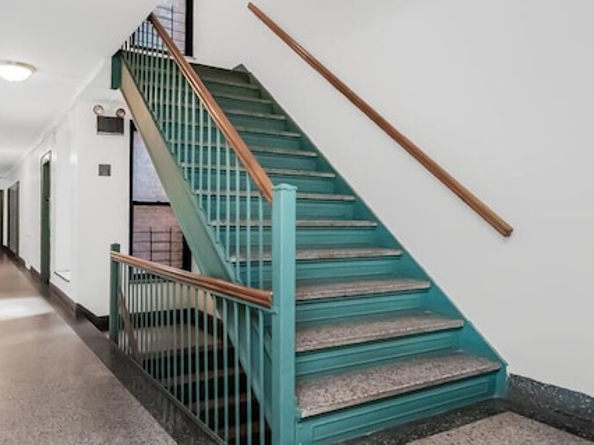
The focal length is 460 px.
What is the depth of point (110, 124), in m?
5.07
